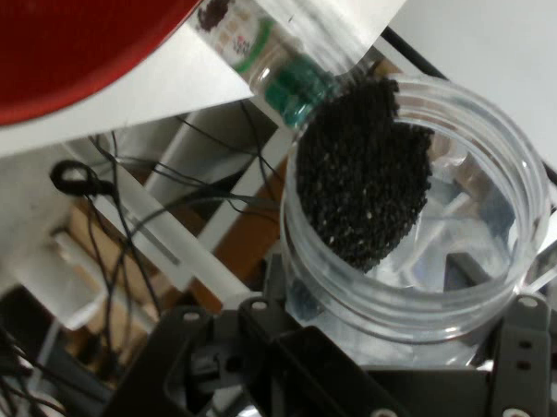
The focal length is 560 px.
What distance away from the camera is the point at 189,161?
4.918ft

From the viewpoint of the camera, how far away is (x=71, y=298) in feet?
5.713

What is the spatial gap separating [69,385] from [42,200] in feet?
3.740

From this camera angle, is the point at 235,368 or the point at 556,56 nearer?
the point at 235,368

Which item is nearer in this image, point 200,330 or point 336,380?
point 336,380

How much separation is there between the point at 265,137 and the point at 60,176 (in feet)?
2.211

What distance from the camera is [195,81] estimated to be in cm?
41.7

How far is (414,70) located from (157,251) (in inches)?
33.68

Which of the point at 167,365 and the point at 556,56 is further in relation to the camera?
the point at 556,56

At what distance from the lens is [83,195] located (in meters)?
0.655

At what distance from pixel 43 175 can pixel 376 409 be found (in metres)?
1.477

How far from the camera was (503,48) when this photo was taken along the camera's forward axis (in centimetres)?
79.5

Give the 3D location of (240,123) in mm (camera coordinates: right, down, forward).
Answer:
(-98, -222, 1452)

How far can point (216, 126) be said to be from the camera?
140.2cm

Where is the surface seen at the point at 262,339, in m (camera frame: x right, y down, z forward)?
(-0.004, 0.030, 0.127)

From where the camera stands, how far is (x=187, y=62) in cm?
38.6

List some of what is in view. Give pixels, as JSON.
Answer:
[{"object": "granules", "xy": [363, 177]}, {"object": "jar", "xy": [502, 268]}]

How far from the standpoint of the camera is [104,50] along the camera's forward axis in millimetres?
215
